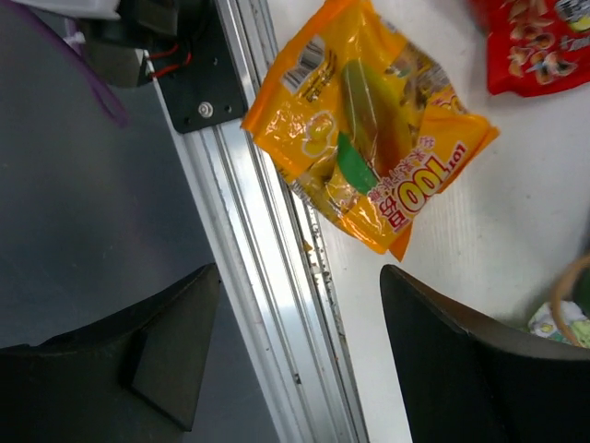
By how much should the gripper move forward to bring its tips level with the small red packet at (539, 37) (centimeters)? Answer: That'd be 17.7 centimeters.
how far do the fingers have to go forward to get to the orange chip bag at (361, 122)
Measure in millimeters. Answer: About 138 millimeters along the axis.
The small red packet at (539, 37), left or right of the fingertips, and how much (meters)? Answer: Estimate: 0.165 meters to the right.
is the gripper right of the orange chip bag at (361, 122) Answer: No.
